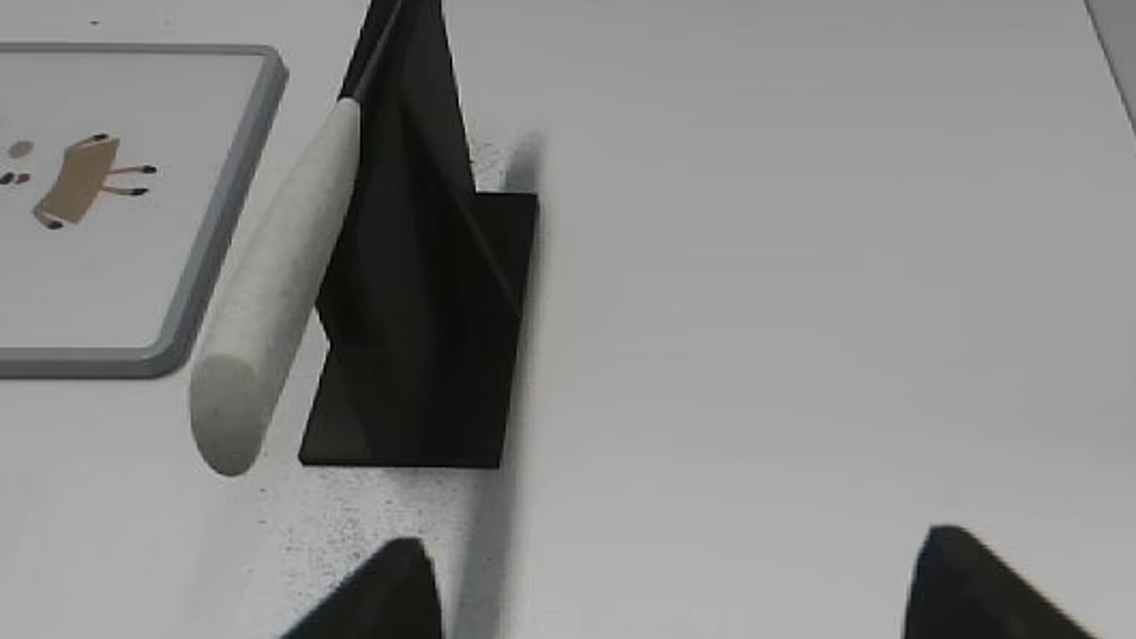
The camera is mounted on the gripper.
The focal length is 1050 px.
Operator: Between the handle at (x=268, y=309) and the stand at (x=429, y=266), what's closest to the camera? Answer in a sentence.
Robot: Depth-wise, of the handle at (x=268, y=309) and the stand at (x=429, y=266), the nearer is the handle.
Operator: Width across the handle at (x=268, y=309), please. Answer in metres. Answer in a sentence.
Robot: For the handle at (x=268, y=309), the width is 0.022 m.
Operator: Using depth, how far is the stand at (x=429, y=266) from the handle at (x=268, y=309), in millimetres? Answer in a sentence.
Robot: Measured point to point, the stand at (x=429, y=266) and the handle at (x=268, y=309) are 141 mm apart.
